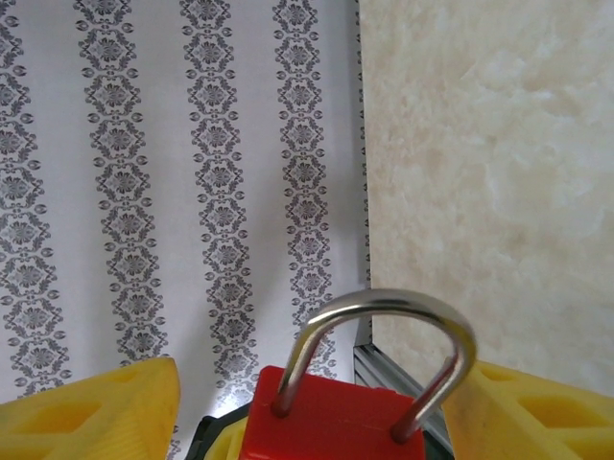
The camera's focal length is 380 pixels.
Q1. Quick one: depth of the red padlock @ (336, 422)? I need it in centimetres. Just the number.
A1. 8.4

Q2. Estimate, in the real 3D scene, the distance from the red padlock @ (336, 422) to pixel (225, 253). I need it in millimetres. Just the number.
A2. 516

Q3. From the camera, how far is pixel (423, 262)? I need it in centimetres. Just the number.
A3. 41.8

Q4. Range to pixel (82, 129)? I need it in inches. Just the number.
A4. 20.1

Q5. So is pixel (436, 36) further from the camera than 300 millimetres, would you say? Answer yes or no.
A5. yes

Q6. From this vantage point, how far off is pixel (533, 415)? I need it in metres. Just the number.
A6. 0.071

